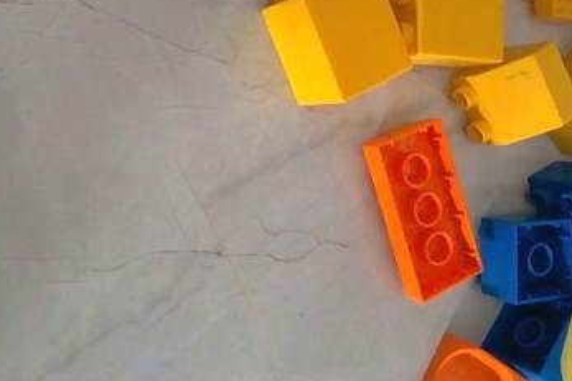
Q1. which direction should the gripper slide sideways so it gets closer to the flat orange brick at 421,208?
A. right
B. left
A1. A.

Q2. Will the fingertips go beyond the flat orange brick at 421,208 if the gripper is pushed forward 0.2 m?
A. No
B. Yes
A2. B.

